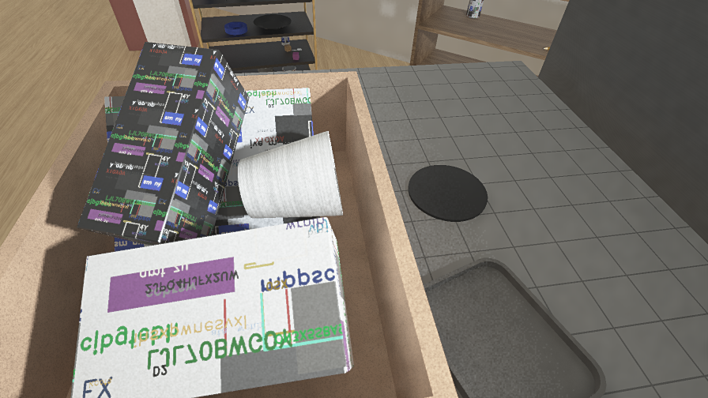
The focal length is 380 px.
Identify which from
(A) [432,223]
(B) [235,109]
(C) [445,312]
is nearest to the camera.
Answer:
(B) [235,109]

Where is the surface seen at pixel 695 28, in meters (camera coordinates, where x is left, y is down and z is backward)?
(-0.459, -0.230, -0.506)

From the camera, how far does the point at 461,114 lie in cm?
63.8

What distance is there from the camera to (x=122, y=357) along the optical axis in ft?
0.781

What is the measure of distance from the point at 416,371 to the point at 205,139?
0.776 ft

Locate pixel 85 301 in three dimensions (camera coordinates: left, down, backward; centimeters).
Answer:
(18.0, 6.9, -25.3)

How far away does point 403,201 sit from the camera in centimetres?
48.9

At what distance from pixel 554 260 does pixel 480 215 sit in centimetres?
9.7

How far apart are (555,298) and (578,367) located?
0.239 feet

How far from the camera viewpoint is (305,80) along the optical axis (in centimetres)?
46.7

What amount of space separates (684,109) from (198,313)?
66.5 centimetres

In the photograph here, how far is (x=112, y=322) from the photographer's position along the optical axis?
0.246 metres

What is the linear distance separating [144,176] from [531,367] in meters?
0.365

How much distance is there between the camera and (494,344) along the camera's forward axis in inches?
14.03

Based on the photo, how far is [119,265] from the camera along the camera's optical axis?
0.260 meters

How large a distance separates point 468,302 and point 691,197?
0.402 meters

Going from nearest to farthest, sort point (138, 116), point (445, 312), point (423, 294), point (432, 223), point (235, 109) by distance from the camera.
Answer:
1. point (423, 294)
2. point (138, 116)
3. point (235, 109)
4. point (445, 312)
5. point (432, 223)

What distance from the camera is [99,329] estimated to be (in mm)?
245

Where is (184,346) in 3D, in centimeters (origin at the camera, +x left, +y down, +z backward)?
(10.7, 9.3, -23.8)

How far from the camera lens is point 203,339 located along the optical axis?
239 millimetres

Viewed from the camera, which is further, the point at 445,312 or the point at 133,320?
the point at 445,312

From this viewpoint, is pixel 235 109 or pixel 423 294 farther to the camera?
pixel 235 109
